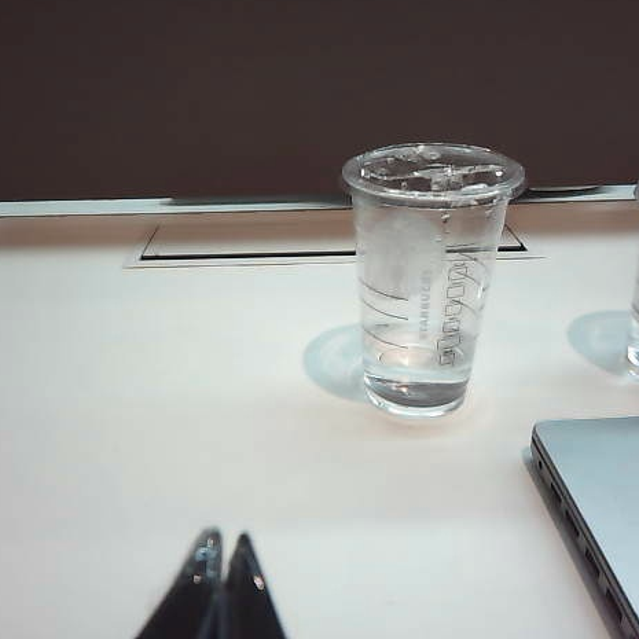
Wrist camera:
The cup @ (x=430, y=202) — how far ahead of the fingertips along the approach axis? 227mm from the fingertips.
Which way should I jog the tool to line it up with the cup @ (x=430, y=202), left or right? I'd say right.
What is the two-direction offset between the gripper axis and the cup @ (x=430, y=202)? Move 76mm to the right and 22mm down.
